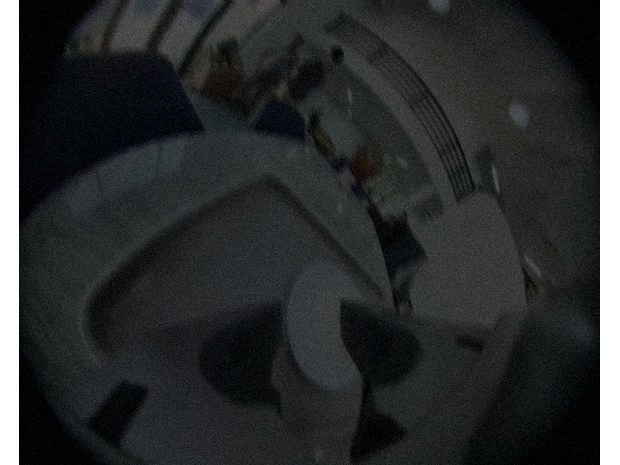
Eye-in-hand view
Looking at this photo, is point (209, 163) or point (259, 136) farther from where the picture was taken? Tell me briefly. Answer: Between point (209, 163) and point (259, 136), the object deeper in the scene is point (259, 136).
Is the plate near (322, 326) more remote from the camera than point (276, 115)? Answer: No.
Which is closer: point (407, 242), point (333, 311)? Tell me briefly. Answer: Measured from the camera, the closer of point (407, 242) and point (333, 311) is point (333, 311).
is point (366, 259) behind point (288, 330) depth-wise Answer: Yes.
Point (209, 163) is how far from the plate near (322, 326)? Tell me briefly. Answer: Taking depth into account, the plate near (322, 326) and point (209, 163) are 0.240 metres apart.
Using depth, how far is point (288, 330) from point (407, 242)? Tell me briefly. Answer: Taking depth into account, point (288, 330) and point (407, 242) are 3.243 metres apart.
